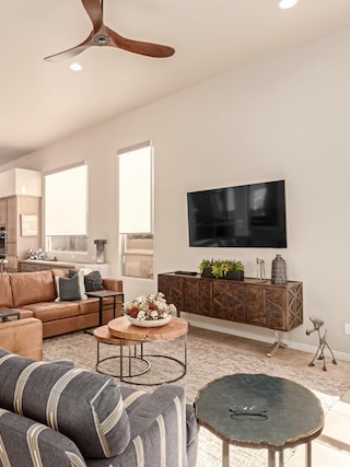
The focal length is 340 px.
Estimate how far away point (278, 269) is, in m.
3.904
